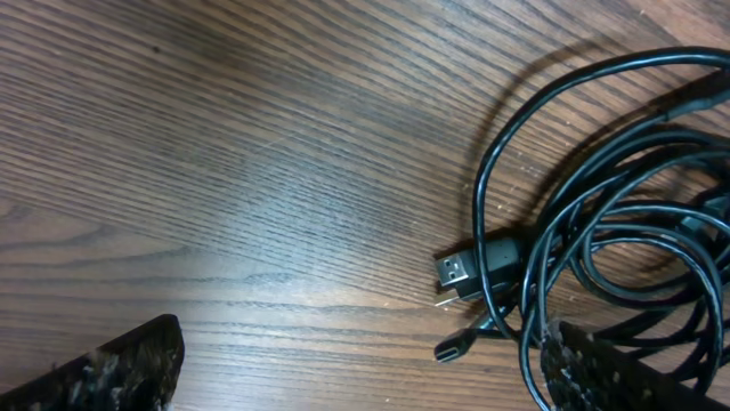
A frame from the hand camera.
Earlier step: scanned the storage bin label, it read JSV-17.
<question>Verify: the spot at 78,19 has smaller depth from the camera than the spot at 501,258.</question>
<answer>Yes.</answer>
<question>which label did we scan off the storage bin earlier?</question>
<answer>JSV-17</answer>
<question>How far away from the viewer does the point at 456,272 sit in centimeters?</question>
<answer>Approx. 17.1 centimetres.</answer>
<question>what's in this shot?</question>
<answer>A coiled black cable with USB-type connectors lies on a brown wooden surface, with two dark gripper fingertips at the bottom edge.</answer>
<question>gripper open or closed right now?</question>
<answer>The gripper is open.</answer>
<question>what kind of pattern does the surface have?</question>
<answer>Wood grain lines</answer>
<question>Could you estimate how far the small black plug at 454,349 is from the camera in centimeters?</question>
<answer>Approx. 19.3 centimetres.</answer>
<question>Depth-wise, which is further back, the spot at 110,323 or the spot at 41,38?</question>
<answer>The spot at 110,323.</answer>
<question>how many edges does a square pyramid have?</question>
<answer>8 edges</answer>
